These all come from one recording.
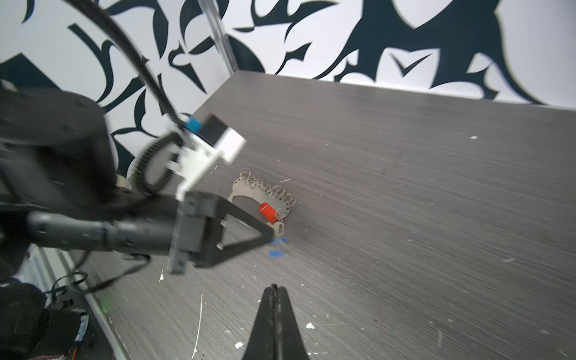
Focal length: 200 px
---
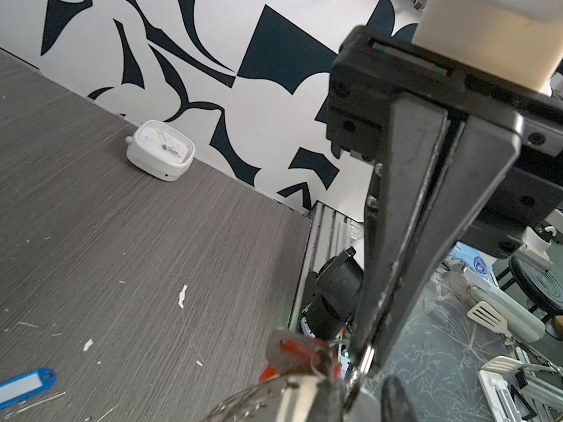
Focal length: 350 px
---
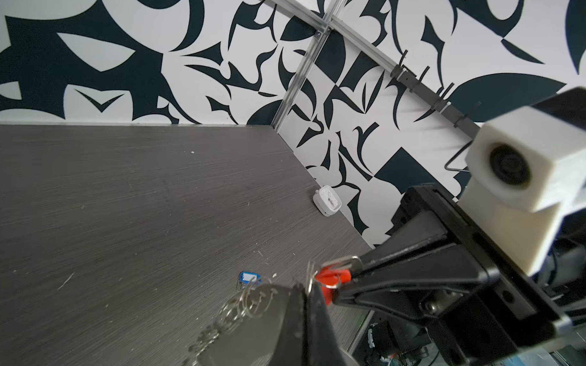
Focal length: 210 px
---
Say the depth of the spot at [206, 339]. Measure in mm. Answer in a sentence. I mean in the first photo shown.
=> The camera sees the spot at [206, 339] at a depth of 302 mm.
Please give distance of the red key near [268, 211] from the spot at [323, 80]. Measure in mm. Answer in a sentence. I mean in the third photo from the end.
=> From the red key near [268, 211] to the spot at [323, 80] it is 450 mm.
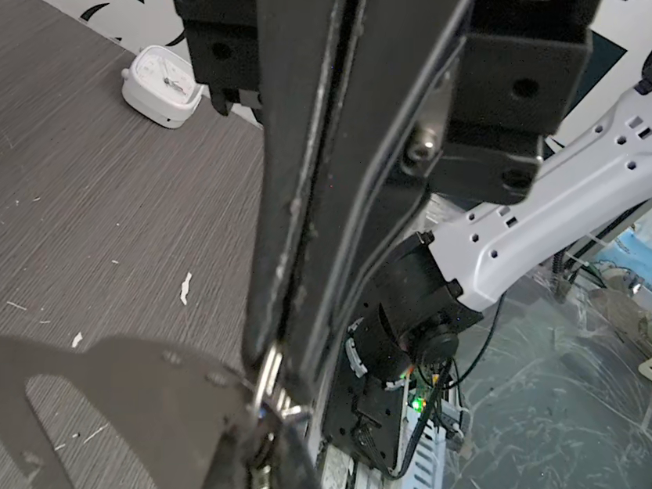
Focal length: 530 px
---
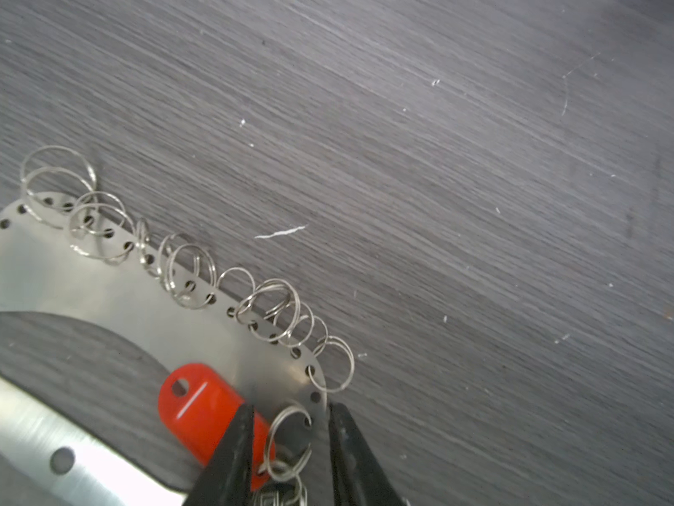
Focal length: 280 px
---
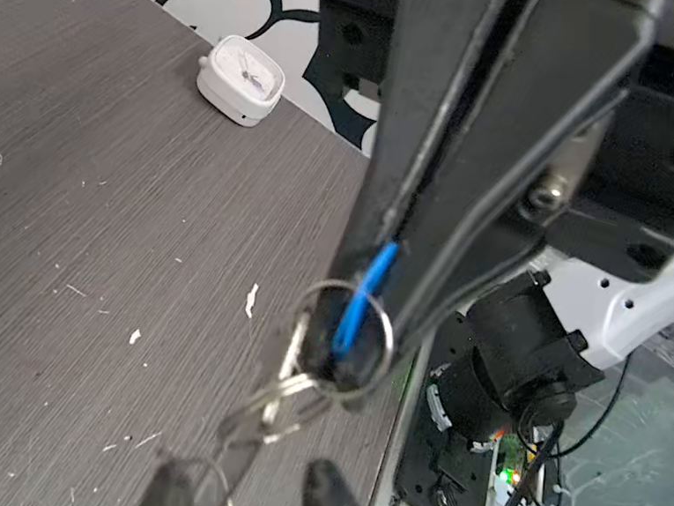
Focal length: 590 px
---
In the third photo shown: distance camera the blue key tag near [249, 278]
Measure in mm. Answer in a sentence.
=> Relative to the camera, the blue key tag near [249, 278] sits at a depth of 460 mm.
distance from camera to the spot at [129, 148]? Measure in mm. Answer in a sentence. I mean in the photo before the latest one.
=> From the lens, the spot at [129, 148] is about 118 mm away.
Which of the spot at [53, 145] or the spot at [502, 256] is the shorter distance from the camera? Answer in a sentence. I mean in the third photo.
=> Measured from the camera, the closer of the spot at [53, 145] and the spot at [502, 256] is the spot at [502, 256].
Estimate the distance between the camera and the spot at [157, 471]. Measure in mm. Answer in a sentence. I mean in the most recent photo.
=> Measured from the camera, the spot at [157, 471] is 406 mm away.
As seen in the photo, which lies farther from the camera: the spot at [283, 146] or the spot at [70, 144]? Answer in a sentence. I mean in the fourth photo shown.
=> Between the spot at [283, 146] and the spot at [70, 144], the greater distance from the camera belongs to the spot at [70, 144].
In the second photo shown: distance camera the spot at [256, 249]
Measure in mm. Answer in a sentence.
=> Relative to the camera, the spot at [256, 249] sits at a depth of 627 mm.
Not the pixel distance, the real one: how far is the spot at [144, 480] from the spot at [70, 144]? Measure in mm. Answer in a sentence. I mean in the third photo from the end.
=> The actual distance between the spot at [144, 480] and the spot at [70, 144] is close to 331 mm.
